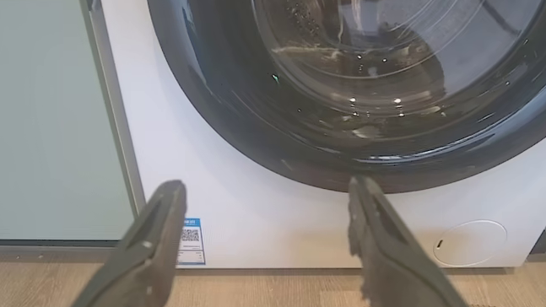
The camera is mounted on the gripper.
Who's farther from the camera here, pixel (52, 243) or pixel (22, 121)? pixel (52, 243)
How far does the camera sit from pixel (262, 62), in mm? 449
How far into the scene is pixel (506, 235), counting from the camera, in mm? 633
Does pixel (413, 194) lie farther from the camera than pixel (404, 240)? Yep
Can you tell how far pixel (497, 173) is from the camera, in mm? 551
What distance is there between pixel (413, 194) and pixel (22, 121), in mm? 512
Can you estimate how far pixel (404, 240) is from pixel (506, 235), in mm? 653
